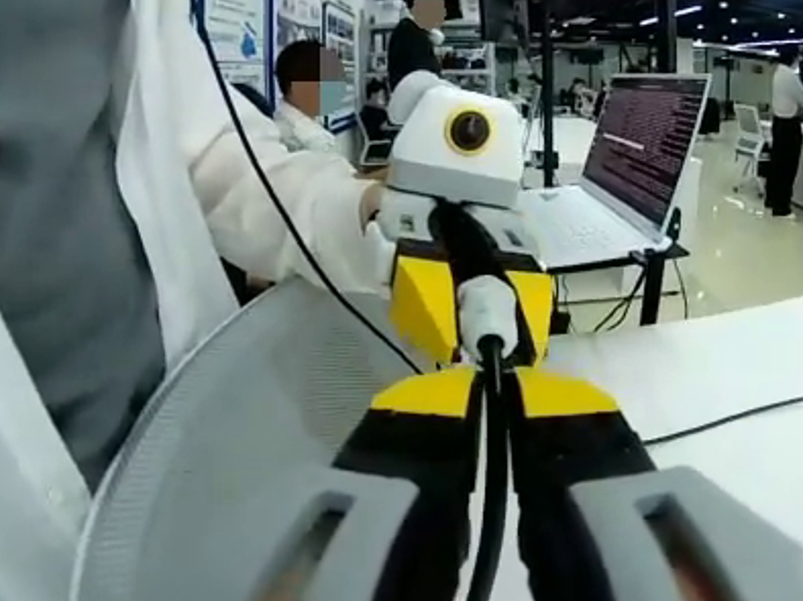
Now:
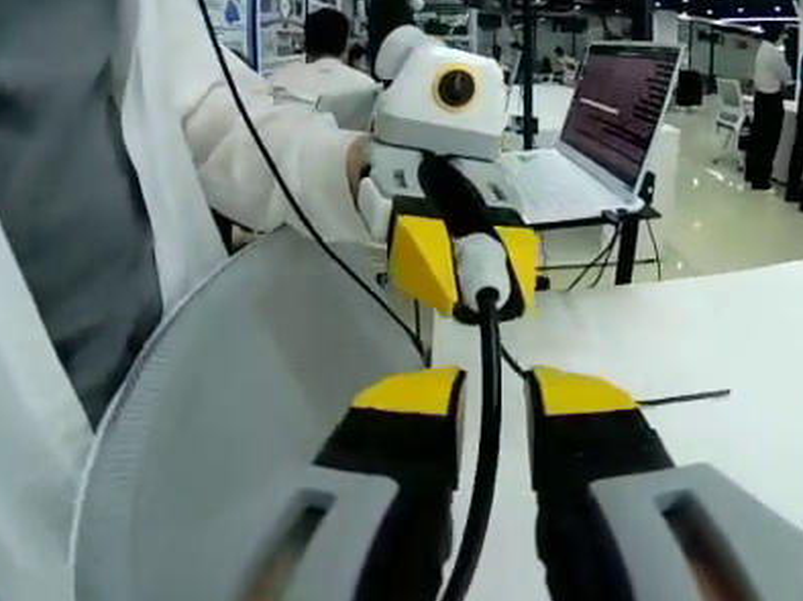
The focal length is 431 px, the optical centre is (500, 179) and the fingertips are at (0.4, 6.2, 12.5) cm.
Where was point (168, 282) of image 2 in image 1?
[173, 339]
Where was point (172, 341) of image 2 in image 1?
[180, 394]
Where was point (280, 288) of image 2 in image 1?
[293, 339]
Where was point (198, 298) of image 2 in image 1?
[208, 349]
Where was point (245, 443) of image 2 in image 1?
[258, 497]
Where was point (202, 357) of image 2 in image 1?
[212, 411]
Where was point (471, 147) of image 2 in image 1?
[486, 193]
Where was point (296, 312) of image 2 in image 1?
[312, 363]
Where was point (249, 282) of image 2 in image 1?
[261, 333]
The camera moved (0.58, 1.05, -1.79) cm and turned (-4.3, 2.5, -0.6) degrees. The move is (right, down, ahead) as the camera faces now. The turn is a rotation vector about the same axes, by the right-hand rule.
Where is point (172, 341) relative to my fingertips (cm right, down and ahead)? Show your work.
In image 1: (180, 394)
Lens distortion: too large to triangulate
Depth by eye ~ 18.9 cm
Right of the camera ~ -19.7 cm
Down from the camera ~ 9.7 cm
Offset = (right, down, depth) - fingertips = (-19.7, 9.7, 18.9) - (0.4, 6.2, 12.5) = (-20.1, 3.5, 6.4) cm
Between the fingers? no
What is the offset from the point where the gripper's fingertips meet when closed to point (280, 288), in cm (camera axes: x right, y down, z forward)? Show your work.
In image 1: (293, 339)
Lens distortion: too large to triangulate
Depth by eye ~ 31.2 cm
Right of the camera ~ -18.0 cm
Down from the camera ~ 8.9 cm
Offset = (right, down, depth) - fingertips = (-18.0, 8.9, 31.2) - (0.4, 6.2, 12.5) = (-18.4, 2.7, 18.7) cm
Between the fingers? no
